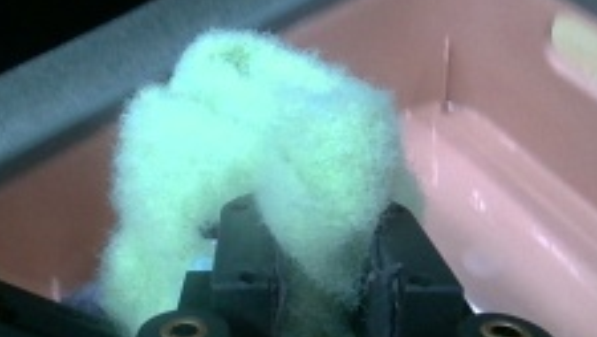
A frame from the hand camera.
- Camera distance of pixel column 157, row 234? A rough figure will do. Write numbers in words.
- Nine centimetres.
- Range to pixel column 417, row 330? A rough figure will do. Write numbers in words.
- Seven centimetres.
- what depth is pixel column 593, row 57 at
A rough figure will do. Write numbers in words.
- Twenty-seven centimetres.
- Judging from the image, how far is pixel column 473, row 330 from pixel column 258, row 181? A rough figure will do. Write numbers in words.
- Four centimetres.
- Which one is closer up, pixel column 340, row 195 or pixel column 590, row 293?
- Pixel column 340, row 195.
- What's the camera's distance to pixel column 473, row 330? A rough figure will do. Write numbers in words.
- Seven centimetres.
- what depth is pixel column 258, row 181 at
A rough figure will do. Write numbers in words.
- Nine centimetres.
